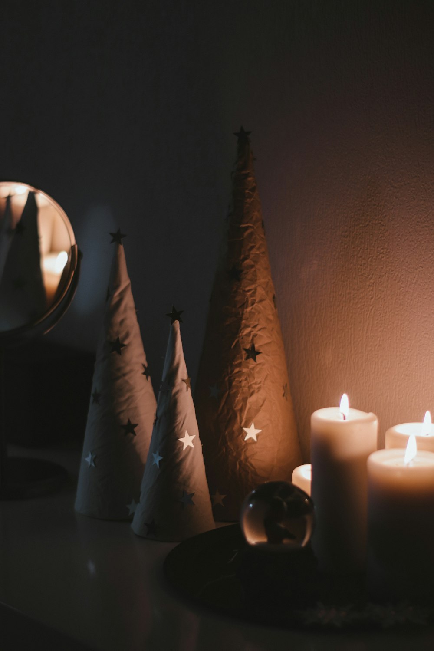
**Question:** Is the breadth of the glass ball ornament smaller than 40 millimeters?
**Answer:** No.

**Question:** Before I do anything, I need to know how wide the white pillar candle at (x=340, y=485) is. A rough figure will do.
**Answer:** 55 millimeters.

**Question:** Which is the more faraway one, the glass ball ornament or the paper cone christmas tree at (x=243, y=361)?
**Answer:** The paper cone christmas tree.

**Question:** Please estimate the real-world length of the white pillar candle at (x=340, y=485), taking its longest visible dimension. A rough figure will do.
**Answer:** 179 millimeters.

**Question:** Tell me how far into the scene the white pillar candle at (x=340, y=485) sits, measured from the camera. A rough figure will do.
**Answer:** 979 millimeters.

**Question:** How long is the paper cone christmas tree at (x=243, y=361) in reality? A rough figure will do.
**Answer:** 439 millimeters.

